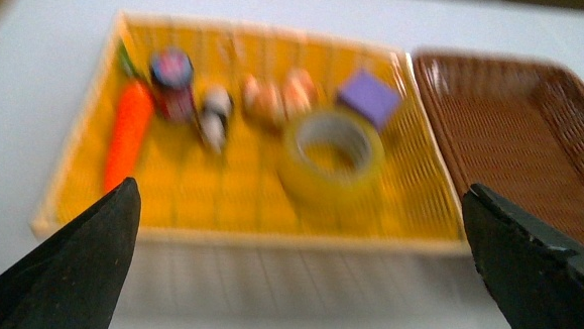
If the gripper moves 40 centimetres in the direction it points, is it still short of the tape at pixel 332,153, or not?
No
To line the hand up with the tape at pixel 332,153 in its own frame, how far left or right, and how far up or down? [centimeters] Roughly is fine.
Shift 8 centimetres right and 21 centimetres down.
